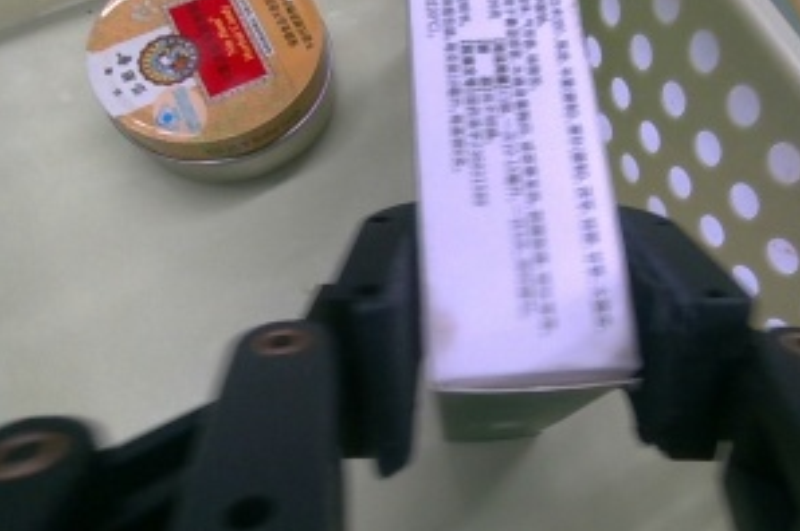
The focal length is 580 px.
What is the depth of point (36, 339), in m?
0.168
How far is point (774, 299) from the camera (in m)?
0.136
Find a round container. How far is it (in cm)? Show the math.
Position in the image: (208, 57)
Opposite edges: (92, 84), (328, 84)
Size in pixels = 328 - 92 = 236 px
True size ≈ 6.7 cm
Distance from the camera = focal length · true size / size in pixels = 580 · 6.7 / 236 = 16.5 cm
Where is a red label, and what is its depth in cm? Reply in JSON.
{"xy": [208, 22], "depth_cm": 17.4}
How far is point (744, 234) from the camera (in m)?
0.136
